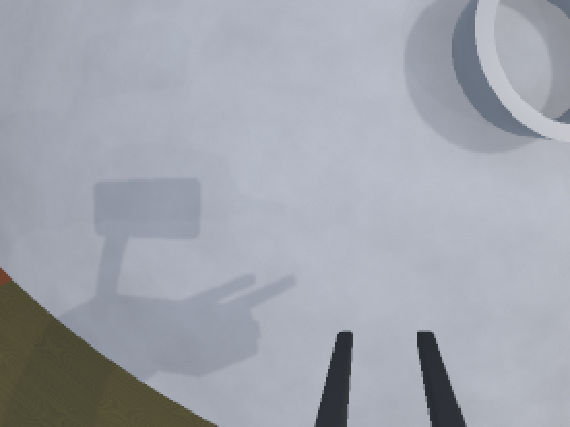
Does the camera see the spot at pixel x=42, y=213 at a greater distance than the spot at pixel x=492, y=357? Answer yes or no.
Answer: Yes.
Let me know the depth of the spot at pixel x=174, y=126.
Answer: 9 in.
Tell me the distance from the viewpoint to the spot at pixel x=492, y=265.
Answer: 8 in.
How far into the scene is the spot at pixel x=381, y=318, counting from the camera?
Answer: 9 in.
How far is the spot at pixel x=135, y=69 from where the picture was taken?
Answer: 9 in.
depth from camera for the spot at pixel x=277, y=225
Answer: 9 in.
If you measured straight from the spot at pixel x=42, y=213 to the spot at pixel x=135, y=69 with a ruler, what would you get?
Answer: 5 in.
